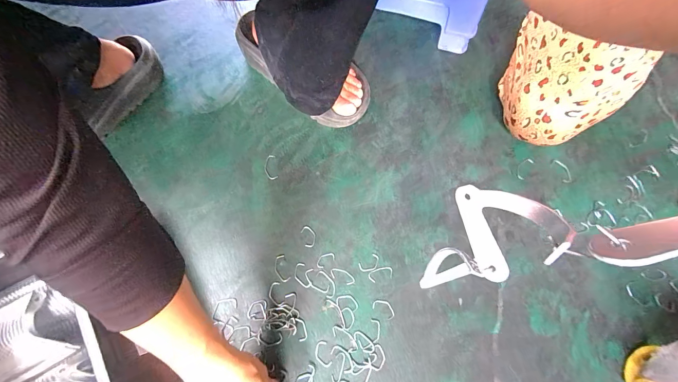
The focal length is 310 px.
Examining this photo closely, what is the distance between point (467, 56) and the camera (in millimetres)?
536

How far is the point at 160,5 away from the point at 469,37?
54.2cm

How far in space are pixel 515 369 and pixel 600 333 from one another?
128 millimetres

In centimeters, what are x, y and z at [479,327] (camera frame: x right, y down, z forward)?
(19.2, 18.6, 41.9)

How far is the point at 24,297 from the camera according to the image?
14.41 inches

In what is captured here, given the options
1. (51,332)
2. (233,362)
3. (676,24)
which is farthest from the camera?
(51,332)

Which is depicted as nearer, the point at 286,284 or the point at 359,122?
the point at 286,284

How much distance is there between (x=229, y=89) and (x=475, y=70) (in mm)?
418

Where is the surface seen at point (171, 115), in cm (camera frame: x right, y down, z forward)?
(-27.6, -12.3, 50.5)

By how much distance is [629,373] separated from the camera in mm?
395

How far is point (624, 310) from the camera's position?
0.43 meters

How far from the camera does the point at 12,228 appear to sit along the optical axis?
17.4 centimetres

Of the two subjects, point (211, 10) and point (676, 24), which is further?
point (211, 10)

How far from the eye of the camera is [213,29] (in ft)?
1.80

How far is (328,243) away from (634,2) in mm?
378

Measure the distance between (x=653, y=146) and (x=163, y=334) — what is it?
0.72 m

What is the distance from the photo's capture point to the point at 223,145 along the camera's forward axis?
0.49m

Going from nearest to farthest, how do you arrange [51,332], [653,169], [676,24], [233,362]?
[676,24] < [233,362] < [51,332] < [653,169]

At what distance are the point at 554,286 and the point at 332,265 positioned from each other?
0.31m

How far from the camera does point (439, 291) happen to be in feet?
1.42

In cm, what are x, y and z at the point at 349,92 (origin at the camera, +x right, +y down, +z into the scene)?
(1.5, -15.2, 47.8)

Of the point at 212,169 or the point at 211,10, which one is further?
the point at 211,10

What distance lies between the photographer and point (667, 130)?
0.50 metres
